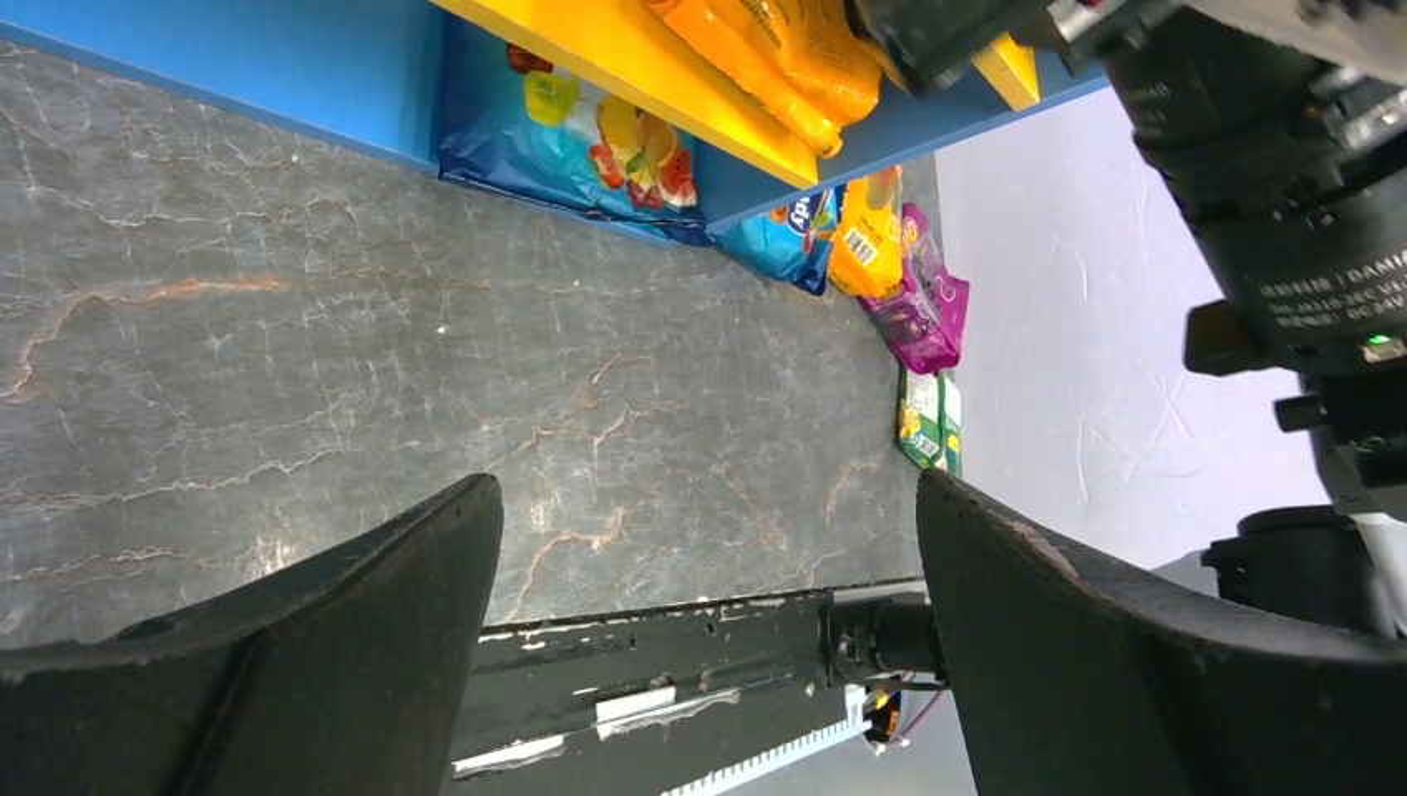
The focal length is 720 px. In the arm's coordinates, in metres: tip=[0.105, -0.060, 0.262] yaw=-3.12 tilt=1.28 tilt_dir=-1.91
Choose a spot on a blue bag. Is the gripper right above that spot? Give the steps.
Blue bag: pixel (555, 135)
Spot straight below the gripper: (265, 531)
Error right in the picture: about 0.108 m
Error up in the picture: about 0.228 m
Picture right, in the arm's axes = (cos(yaw), sin(yaw)) = (cos(-3.12), sin(-3.12)) = (-1.000, -0.022)
Picture up, in the arm's axes = (-sin(yaw), cos(yaw)) = (0.022, -1.000)
Move = error right * picture right + error up * picture up = 0.108 * (-1.000, -0.022) + 0.228 * (0.022, -1.000) = (-0.103, -0.230) m
Target = tip + move = (0.105, -0.060) + (-0.103, -0.230) = (0.002, -0.290) m
Distance to move = sqrt((-0.103)^2 + (-0.230)^2) = 0.252 m
Lined up (within 0.02 m)? 0.252 >= 0.02, so no
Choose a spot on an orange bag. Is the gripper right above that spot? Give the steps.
Orange bag: pixel (780, 57)
Spot straight below the gripper: (265, 531)
Error right in the picture: about 0.133 m
Error up in the picture: about 0.220 m
Picture right, in the arm's axes = (cos(yaw), sin(yaw)) = (cos(-3.12), sin(-3.12)) = (-1.000, -0.022)
Picture up, in the arm's axes = (-sin(yaw), cos(yaw)) = (0.022, -1.000)
Move = error right * picture right + error up * picture up = 0.133 * (-1.000, -0.022) + 0.220 * (0.022, -1.000) = (-0.128, -0.223) m
Target = tip + move = (0.105, -0.060) + (-0.128, -0.223) = (-0.023, -0.283) m
Distance to move = sqrt((-0.128)^2 + (-0.223)^2) = 0.257 m
Lined up (within 0.02 m)? 0.257 >= 0.02, so no
